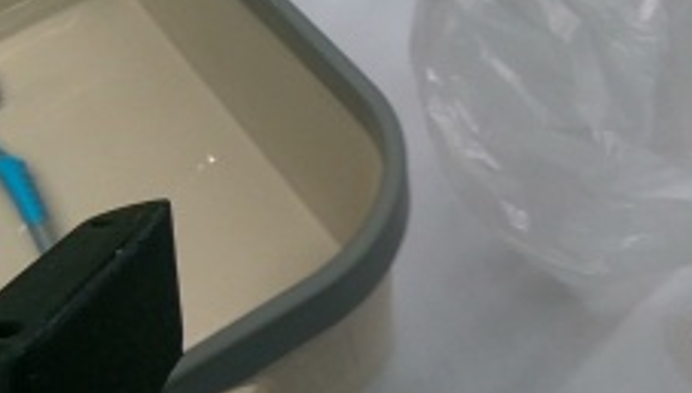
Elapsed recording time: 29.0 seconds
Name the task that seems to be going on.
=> Possibly moving items into or out of a container.
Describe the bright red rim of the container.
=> The container's rim is grey, not bright red.
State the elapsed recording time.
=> The elapsed recording time is 29.0 seconds.
What's the z-distance of pixel x=156, y=242 from the camera? Tell me briefly.
=> 0.09 metres or so.
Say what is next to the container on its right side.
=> A clear, crinkled plastic bag is to the right of the container.
From the camera, how far is pixel x=199, y=126? Answer in a sentence.
=> The camera is 0.27 metres from pixel x=199, y=126.
Which of these two is further from the camera: pixel x=410, y=327, the bin at x=358, y=123? Tell me briefly.
=> Pixel x=410, y=327, by depth.
